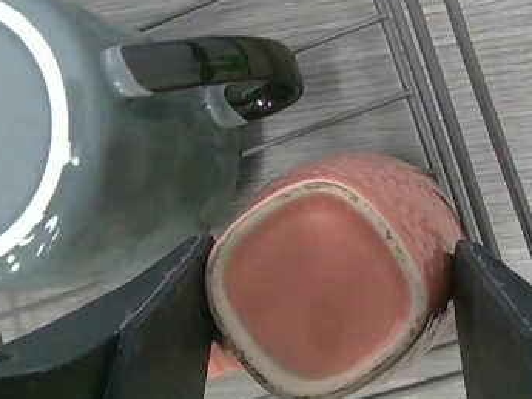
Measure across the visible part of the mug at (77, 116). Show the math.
Physical size ≈ 7.1 cm
Edge pixels: (77, 6), (77, 281)
Size in the image = 281 − 6 = 275 px
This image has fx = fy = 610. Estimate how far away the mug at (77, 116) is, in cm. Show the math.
Depth = focal length × physical size / size in the image = 610 × 7.1 / 275 = 15.7 cm
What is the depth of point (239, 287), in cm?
12.7
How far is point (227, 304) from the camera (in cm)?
12.8
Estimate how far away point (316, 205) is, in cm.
12.5
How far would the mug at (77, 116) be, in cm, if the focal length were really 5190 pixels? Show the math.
Depth = focal length × physical size / size in the image = 5190 × 7.1 / 275 = 134.0 cm
